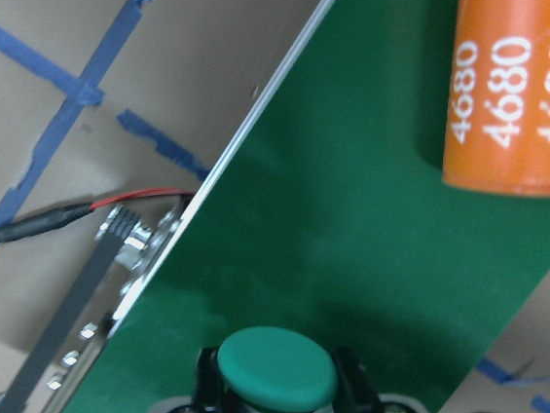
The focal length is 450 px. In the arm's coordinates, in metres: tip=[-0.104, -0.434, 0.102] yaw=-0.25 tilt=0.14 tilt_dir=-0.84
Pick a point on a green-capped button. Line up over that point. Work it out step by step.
Green-capped button: at (272, 366)
Spot straight below the gripper: (276, 375)
Error right in the picture: about -0.005 m
Error up in the picture: about 0.015 m
Picture right, in the arm's axes = (cos(yaw), sin(yaw)) = (cos(-0.25), sin(-0.25)) = (0.969, -0.247)
Picture up, in the arm's axes = (-sin(yaw), cos(yaw)) = (0.247, 0.969)
Move = error right * picture right + error up * picture up = -0.005 * (0.969, -0.247) + 0.015 * (0.247, 0.969) = (-0.001, 0.016) m
Goal = tip + move = (-0.104, -0.434) + (-0.001, 0.016) = (-0.105, -0.418) m
Distance to move = sqrt((-0.001)^2 + 0.016^2) = 0.016 m
Lined up before moving (within 0.02 m)? 0.016 < 0.02, so yes
